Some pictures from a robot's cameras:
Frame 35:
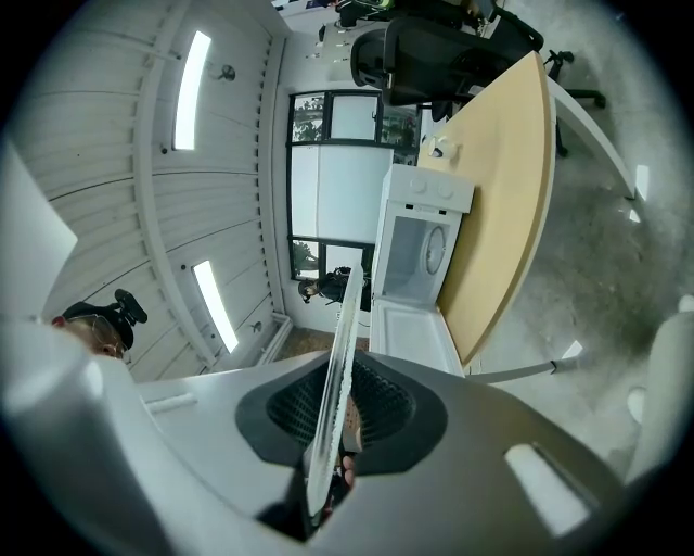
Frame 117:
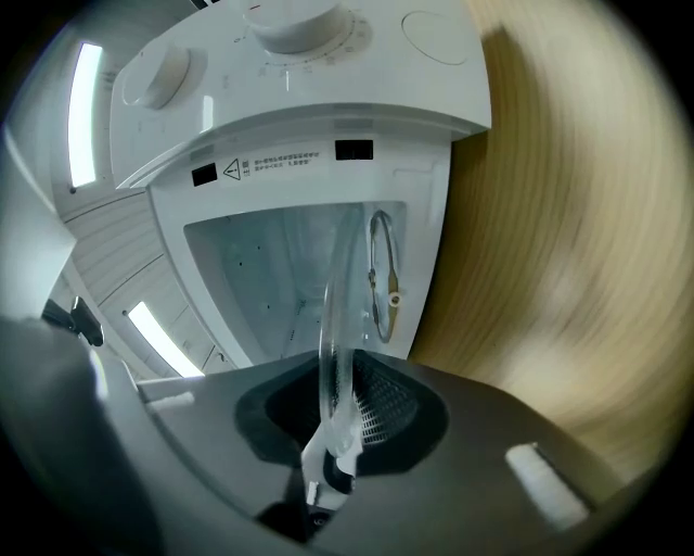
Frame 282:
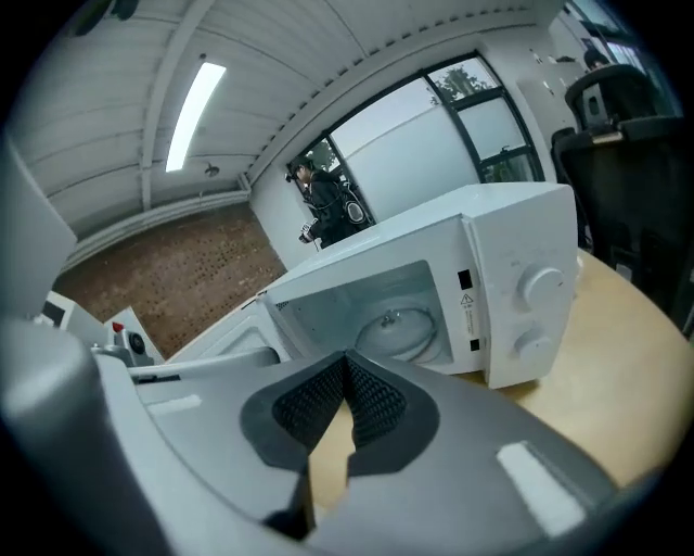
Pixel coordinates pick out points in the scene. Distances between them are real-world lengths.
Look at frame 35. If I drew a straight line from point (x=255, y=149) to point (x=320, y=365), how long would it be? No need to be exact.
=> Just about 3.2 m.
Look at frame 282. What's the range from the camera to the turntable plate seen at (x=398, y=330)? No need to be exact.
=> That's 0.3 m.
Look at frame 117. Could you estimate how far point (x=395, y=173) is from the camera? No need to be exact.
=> It's 0.1 m away.
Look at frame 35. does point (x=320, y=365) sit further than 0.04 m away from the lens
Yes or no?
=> yes
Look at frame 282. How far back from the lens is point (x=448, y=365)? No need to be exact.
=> 0.2 m.
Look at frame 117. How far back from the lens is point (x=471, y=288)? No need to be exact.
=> Somewhere near 0.1 m.
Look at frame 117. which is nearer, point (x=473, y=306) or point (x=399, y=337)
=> Point (x=473, y=306) is closer to the camera.
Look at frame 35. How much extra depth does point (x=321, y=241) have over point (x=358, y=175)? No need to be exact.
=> Around 0.6 m, I think.
